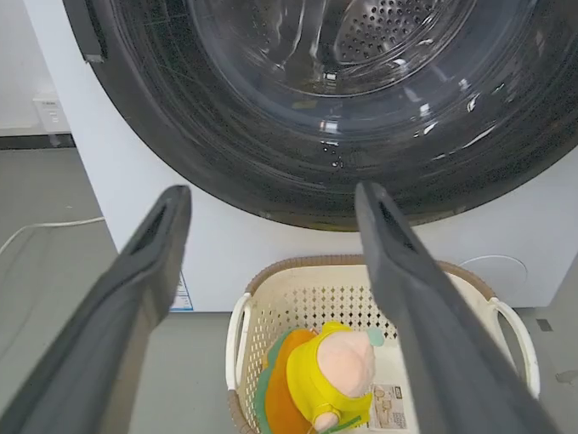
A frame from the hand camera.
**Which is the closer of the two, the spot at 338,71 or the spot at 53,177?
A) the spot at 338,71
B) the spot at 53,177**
A

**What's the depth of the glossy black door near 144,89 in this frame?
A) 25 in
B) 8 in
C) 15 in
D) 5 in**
C

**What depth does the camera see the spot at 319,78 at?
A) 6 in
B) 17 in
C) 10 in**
B

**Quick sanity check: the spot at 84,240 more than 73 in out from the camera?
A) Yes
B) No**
B

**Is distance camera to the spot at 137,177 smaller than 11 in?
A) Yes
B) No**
B

